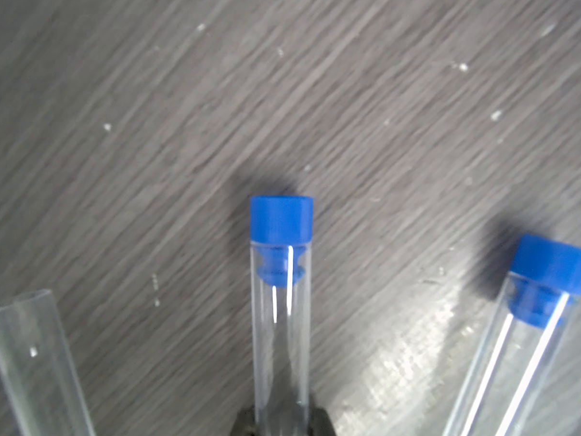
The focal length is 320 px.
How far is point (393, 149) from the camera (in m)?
0.083
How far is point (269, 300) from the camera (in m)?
0.086
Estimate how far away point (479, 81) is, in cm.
8.0
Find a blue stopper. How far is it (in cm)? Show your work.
Pixel: (281, 218)
Opposite edges: (252, 241), (310, 241)
Size in pixels = 310 − 252 = 58 px
True size ≈ 1.4 cm
Depth = focal length × true size ÷ size in pixels = 320 × 1.4 ÷ 58 = 7.7 cm
